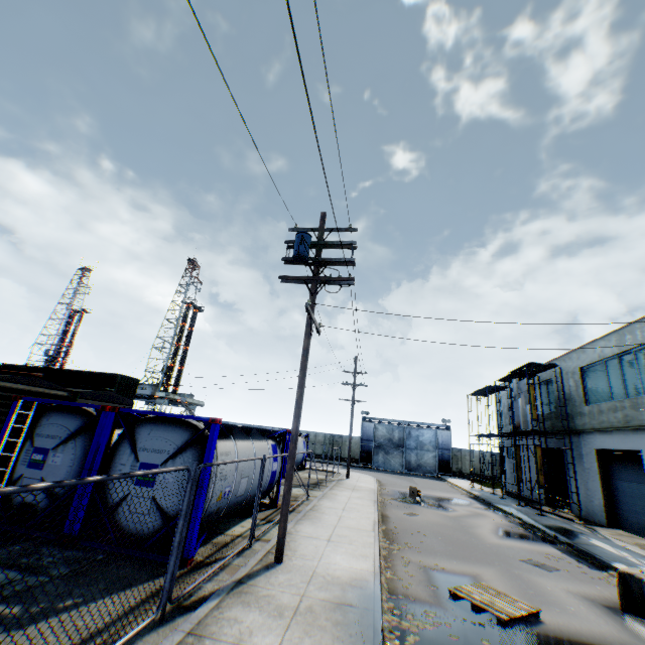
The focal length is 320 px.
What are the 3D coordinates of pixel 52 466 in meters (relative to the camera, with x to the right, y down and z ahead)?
(-6.69, 3.56, 8.00)

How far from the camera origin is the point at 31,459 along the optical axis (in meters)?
8.15

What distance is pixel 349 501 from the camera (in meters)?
16.1

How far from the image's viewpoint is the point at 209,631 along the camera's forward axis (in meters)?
4.76

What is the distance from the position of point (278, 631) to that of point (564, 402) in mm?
22372

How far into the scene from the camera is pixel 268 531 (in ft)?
32.1

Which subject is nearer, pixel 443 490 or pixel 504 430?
pixel 443 490

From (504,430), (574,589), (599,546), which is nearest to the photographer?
(574,589)

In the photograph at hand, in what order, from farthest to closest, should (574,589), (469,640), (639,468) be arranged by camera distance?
(639,468) > (574,589) > (469,640)

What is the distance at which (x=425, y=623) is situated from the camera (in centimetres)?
602

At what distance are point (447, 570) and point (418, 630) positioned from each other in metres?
3.74

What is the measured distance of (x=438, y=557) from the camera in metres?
9.85

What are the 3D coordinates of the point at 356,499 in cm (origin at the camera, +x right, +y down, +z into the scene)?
(177, 927, 1691)

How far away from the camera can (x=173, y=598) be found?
5160 millimetres

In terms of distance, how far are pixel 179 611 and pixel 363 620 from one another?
305cm

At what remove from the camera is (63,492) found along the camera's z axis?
7.86 m

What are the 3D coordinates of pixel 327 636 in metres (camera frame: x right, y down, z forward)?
(0.07, 4.83, 4.96)

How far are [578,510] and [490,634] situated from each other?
58.5 ft

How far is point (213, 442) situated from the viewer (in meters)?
7.62

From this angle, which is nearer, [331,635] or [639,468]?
[331,635]

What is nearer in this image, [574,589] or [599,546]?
[574,589]

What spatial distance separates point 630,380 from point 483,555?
42.2 feet

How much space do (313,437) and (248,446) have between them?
119 feet
